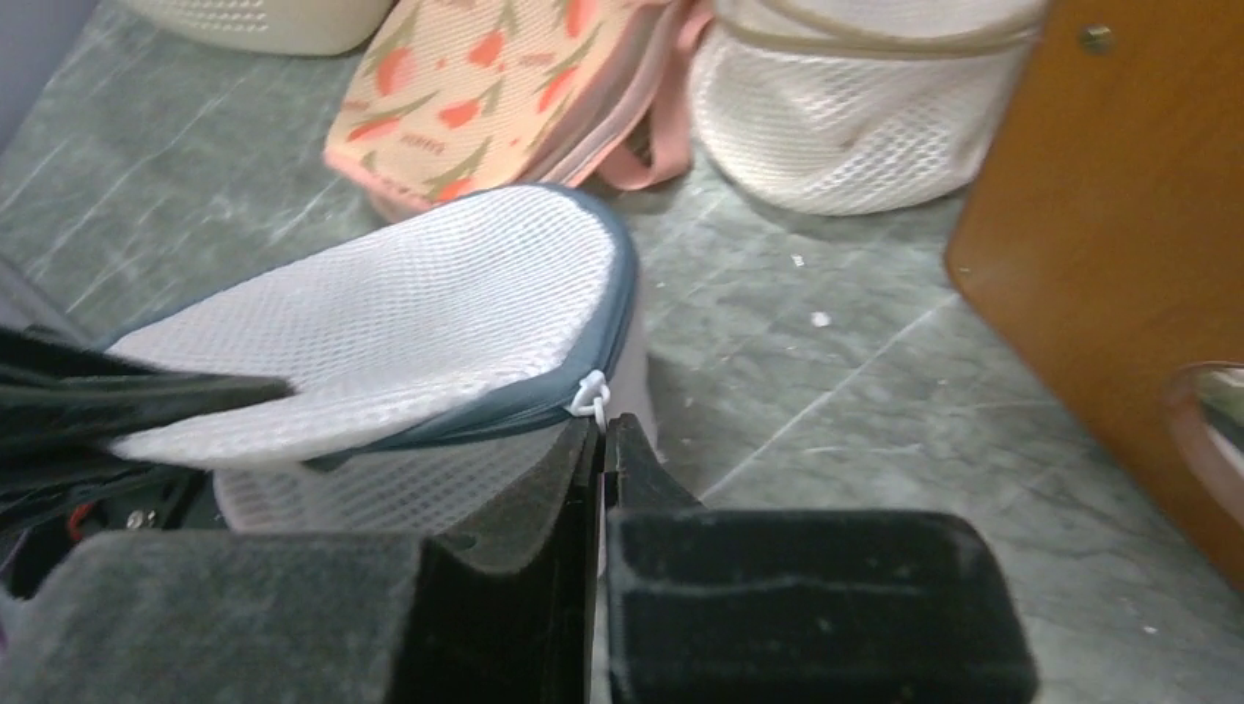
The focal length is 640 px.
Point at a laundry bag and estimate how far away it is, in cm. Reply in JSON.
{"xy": [446, 333], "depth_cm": 17.1}
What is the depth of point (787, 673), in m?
0.029
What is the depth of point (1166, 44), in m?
0.109
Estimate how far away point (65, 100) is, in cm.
49.2
